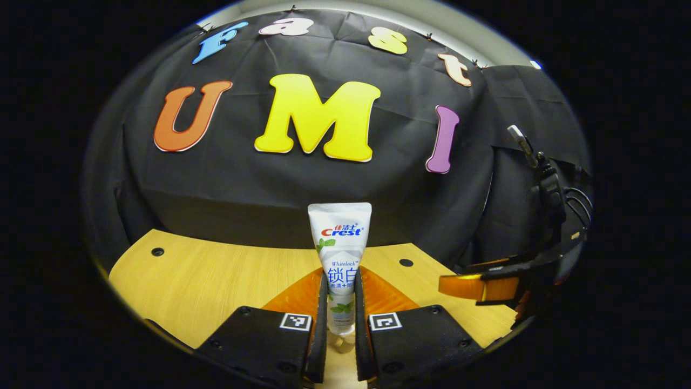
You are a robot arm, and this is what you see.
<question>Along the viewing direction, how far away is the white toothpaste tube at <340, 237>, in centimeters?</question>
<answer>11.3 centimeters or so.</answer>
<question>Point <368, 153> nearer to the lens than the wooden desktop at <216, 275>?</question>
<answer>No.</answer>
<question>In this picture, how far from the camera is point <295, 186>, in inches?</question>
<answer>Approximately 17.9 inches.</answer>
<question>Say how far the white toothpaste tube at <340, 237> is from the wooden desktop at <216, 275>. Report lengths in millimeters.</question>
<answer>They're about 372 millimeters apart.</answer>
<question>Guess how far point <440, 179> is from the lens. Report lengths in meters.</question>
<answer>Depth: 0.592 meters.</answer>
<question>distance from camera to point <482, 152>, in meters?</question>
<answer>It's about 0.616 meters away.</answer>
